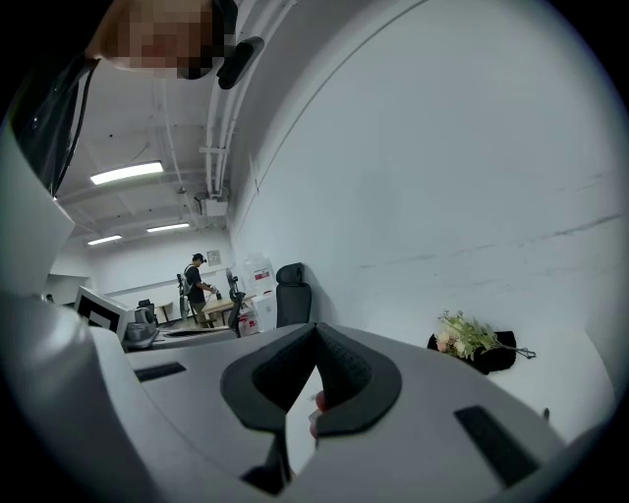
Say the depth of the spot at (x=400, y=297). Roughly is fine.
Answer:
About 0.55 m
Say the depth of the spot at (x=295, y=307). Roughly is fine.
Answer:
About 1.06 m
Say the depth of the spot at (x=287, y=242). Roughly is fine.
Answer:
About 1.28 m
Say the depth of the spot at (x=380, y=219). Roughly is fine.
Answer:
About 0.58 m
